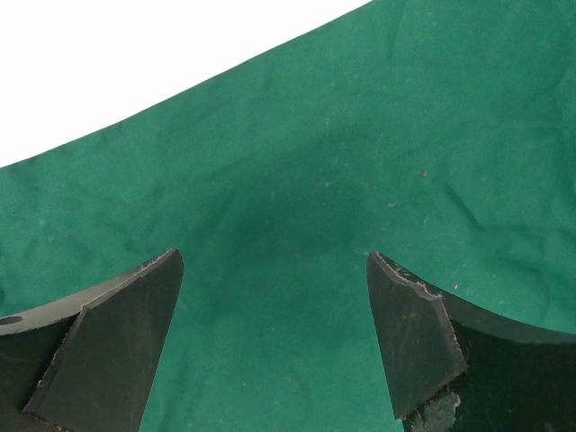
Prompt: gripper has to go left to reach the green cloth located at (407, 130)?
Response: no

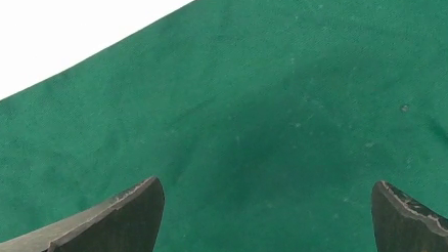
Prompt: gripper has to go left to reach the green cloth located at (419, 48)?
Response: no

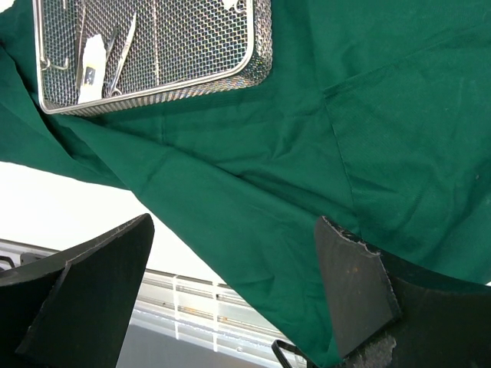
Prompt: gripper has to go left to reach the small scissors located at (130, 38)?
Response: yes

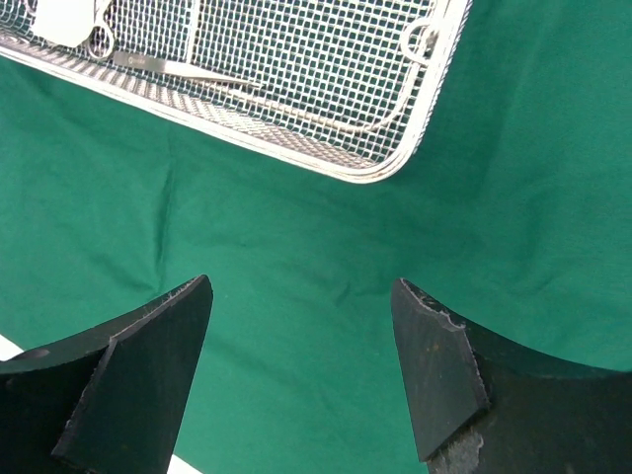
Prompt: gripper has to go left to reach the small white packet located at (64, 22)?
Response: yes

